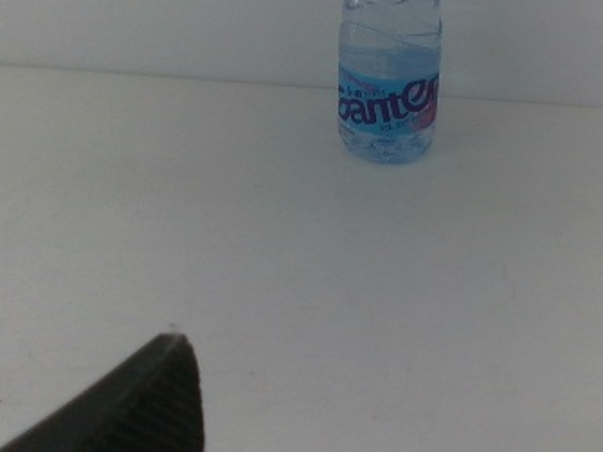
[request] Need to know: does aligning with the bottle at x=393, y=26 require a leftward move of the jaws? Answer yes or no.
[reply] Yes.
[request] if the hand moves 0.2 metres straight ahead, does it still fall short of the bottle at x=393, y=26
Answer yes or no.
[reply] Yes.
